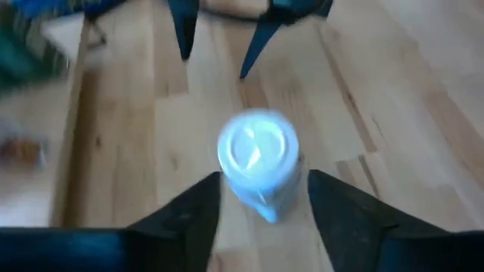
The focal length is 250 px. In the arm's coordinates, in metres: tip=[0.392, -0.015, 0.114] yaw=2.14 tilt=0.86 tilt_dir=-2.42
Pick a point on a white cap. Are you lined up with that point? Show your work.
White cap: at (258, 139)
Going straight down, the gripper lands at: (266, 182)
Offset right in the picture: about -0.003 m
Offset up in the picture: about 0.020 m
Picture right, in the arm's axes = (cos(yaw), sin(yaw)) = (cos(2.14), sin(2.14)) = (-0.539, 0.842)
Picture up, in the arm's axes = (-sin(yaw), cos(yaw)) = (-0.842, -0.539)
Move = offset right * picture right + offset up * picture up = -0.003 * (-0.539, 0.842) + 0.020 * (-0.842, -0.539) = (-0.015, -0.013) m
New position = tip + move = (0.392, -0.015) + (-0.015, -0.013) = (0.377, -0.028) m
Distance to move = sqrt((-0.015)^2 + (-0.013)^2) = 0.01985 m
Lined up (within 0.02 m)? 0.01985 < 0.02, so yes
